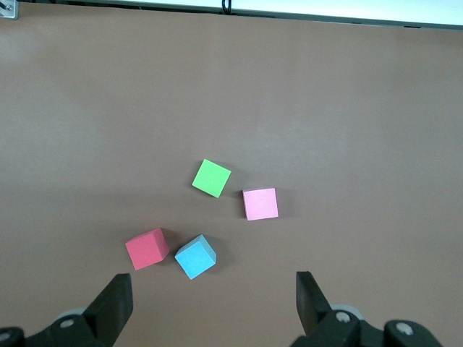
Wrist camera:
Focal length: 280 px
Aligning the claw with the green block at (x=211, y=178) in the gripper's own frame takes 28mm to the left and 5mm up.
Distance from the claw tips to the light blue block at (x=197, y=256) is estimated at 418mm.
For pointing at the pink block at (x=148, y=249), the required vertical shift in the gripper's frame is down.
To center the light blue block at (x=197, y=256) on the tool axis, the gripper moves 58mm to the left and 150mm down.
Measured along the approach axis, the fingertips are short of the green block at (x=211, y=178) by 401mm.
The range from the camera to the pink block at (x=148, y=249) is 564mm.
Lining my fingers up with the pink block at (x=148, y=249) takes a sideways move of 156mm to the left.
